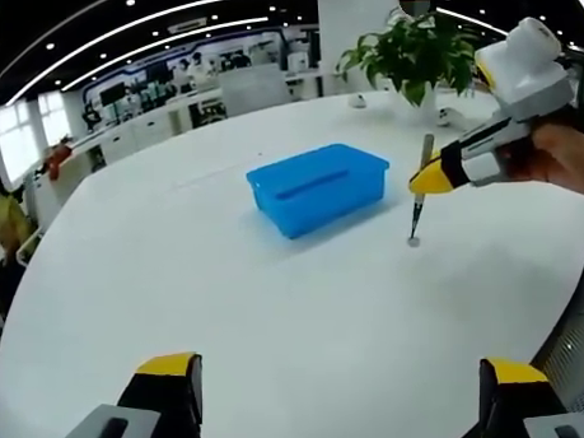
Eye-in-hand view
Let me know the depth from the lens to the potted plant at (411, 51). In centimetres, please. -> 50.9 centimetres
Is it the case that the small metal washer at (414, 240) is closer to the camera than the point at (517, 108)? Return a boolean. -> false
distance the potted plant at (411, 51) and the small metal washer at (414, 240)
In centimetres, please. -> 50.8 centimetres
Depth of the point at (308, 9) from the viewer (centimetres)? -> 414.5 centimetres
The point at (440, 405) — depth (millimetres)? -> 134 millimetres
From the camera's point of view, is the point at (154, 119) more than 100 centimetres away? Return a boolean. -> true
